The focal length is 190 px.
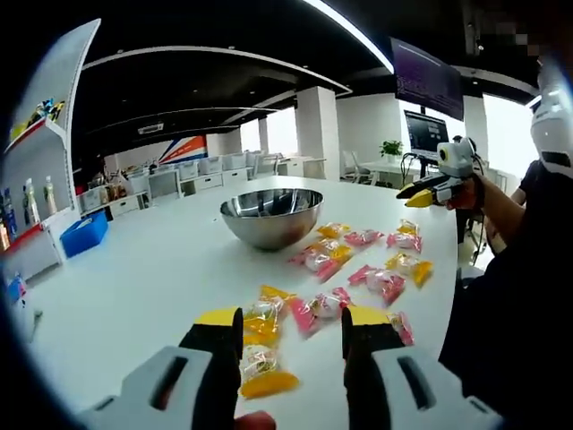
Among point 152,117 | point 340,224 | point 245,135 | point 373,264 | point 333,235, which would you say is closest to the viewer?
point 373,264

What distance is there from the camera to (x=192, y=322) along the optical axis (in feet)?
0.615

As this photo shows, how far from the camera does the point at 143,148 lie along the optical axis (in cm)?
524.7

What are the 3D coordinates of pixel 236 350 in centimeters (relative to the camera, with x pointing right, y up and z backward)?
(-2.7, -6.3, -7.1)

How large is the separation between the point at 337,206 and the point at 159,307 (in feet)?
1.748

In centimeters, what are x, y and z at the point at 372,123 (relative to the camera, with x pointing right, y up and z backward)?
(202.4, 243.1, -409.6)

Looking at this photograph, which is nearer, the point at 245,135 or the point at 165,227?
the point at 165,227

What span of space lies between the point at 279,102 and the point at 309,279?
5862 millimetres

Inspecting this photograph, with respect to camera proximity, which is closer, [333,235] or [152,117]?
[333,235]

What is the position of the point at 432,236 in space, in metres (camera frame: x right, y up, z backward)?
(0.319, -0.040, -0.344)

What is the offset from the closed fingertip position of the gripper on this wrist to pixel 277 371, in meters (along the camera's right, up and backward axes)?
(-0.011, -0.081, 0.002)

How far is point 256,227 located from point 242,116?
6.701m

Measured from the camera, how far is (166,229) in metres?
0.498

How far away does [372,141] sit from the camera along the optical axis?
4261 millimetres

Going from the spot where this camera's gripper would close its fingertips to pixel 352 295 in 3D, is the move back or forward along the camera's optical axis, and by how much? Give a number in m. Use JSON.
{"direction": "forward", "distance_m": 0.101}

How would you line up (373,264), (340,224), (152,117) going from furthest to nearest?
(152,117), (340,224), (373,264)

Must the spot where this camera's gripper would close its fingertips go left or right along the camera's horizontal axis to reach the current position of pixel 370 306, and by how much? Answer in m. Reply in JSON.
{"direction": "right", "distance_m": 0.098}

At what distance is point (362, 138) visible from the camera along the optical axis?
4.420 m

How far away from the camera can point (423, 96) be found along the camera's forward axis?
63.0cm

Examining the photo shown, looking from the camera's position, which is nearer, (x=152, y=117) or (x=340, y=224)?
(x=340, y=224)

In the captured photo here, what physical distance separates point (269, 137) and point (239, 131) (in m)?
1.472

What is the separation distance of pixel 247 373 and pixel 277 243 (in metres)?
0.216

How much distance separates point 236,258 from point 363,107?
5187 mm

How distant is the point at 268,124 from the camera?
559.8 centimetres

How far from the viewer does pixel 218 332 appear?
7.3cm

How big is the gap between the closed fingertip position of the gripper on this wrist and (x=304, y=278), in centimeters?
15.4

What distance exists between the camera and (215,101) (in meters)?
4.057
